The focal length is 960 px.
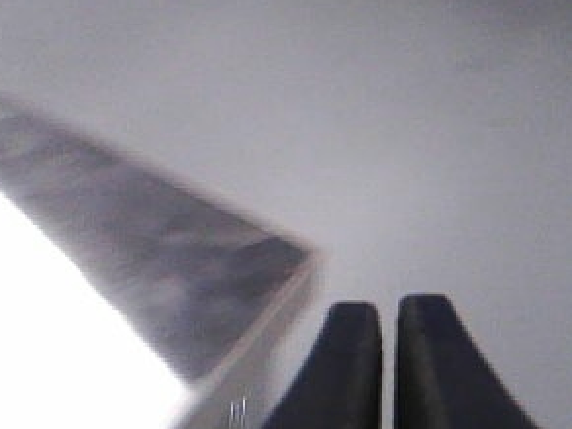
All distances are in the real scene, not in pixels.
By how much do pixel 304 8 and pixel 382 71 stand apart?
0.813 ft

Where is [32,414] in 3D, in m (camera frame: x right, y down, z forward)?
(-0.093, 0.073, 0.379)

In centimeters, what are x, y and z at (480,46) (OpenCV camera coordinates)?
(40.8, -35.4, 198.5)

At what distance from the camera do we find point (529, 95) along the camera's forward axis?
1881 millimetres

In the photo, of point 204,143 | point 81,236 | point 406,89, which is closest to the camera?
point 81,236

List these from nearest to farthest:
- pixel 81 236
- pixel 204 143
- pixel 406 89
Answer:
pixel 81 236 → pixel 204 143 → pixel 406 89

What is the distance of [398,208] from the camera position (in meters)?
1.61

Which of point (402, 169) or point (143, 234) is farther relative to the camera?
point (402, 169)

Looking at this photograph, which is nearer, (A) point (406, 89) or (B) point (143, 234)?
(B) point (143, 234)

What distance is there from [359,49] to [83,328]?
1.57 m

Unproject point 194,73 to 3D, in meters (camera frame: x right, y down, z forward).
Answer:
(-0.171, -0.263, 1.808)

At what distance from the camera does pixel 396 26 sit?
78.82 inches

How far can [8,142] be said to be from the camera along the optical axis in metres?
0.48

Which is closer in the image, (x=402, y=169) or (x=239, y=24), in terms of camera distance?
(x=402, y=169)

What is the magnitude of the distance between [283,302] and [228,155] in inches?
48.49

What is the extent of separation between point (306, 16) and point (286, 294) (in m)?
1.61

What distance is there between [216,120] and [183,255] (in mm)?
1295

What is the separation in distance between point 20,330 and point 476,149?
1.42 meters

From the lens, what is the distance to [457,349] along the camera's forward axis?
0.325 feet

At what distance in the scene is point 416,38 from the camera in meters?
1.98

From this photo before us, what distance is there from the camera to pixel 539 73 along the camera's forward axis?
1.94 metres

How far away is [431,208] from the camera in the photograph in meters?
1.62

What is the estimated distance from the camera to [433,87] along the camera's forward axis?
186.2 centimetres
